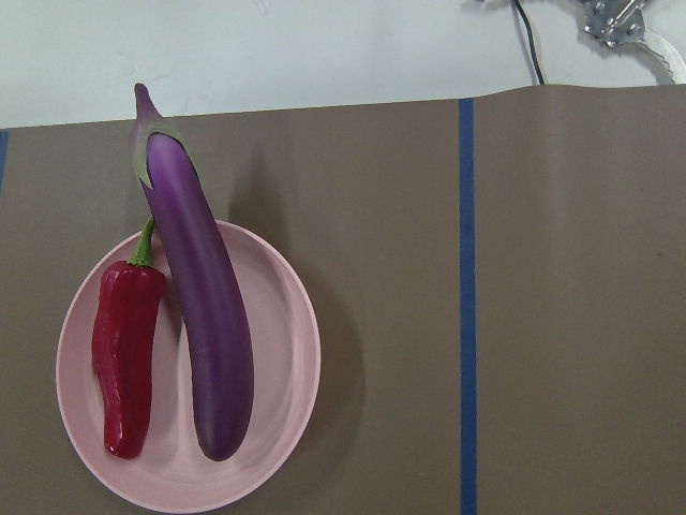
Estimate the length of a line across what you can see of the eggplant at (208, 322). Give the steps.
Physical size ≈ 22.4 cm
Endpoints: (161, 116), (238, 448)
Size in the image = √((238 - 161)² + (448 - 116)²) = 341 px
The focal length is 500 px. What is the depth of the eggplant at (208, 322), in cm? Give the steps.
Depth = focal length · physical size / size in the image = 500 · 22.4 / 341 = 32.8 cm
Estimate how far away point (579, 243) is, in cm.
33.0
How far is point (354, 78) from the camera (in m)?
0.490
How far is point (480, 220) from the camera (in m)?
0.346
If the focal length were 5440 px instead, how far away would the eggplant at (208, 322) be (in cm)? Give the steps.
Depth = focal length · physical size / size in the image = 5440 · 22.4 / 341 = 357.3 cm
